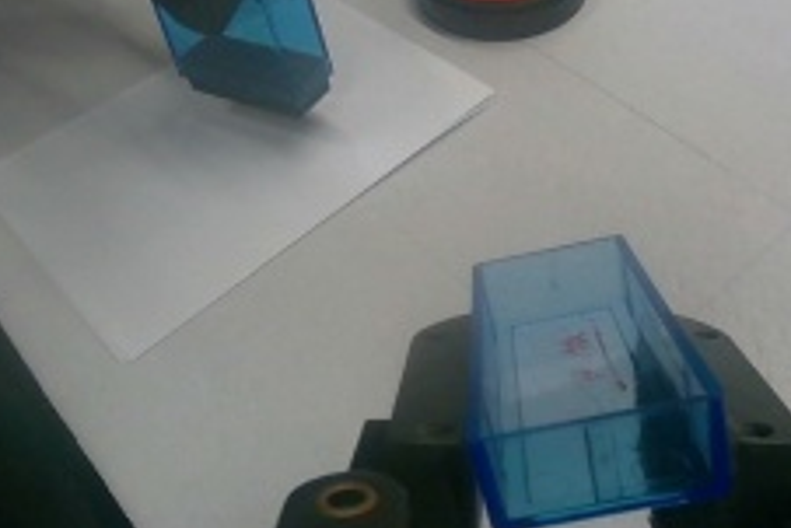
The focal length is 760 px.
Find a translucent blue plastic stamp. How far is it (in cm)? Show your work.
Pixel: (596, 435)
Opposite edges: (470, 399), (702, 361)
Size in the image = sqrt((702 - 470)**2 + (399 - 361)**2) = 235 px
True size ~ 2.5 cm
Depth = focal length * true size / size in the image = 760 * 2.5 / 235 = 8.1 cm
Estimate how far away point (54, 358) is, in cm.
21.8
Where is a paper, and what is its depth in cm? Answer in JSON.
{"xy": [155, 201], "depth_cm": 24.9}
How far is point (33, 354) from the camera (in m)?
0.219
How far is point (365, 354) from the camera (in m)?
0.215
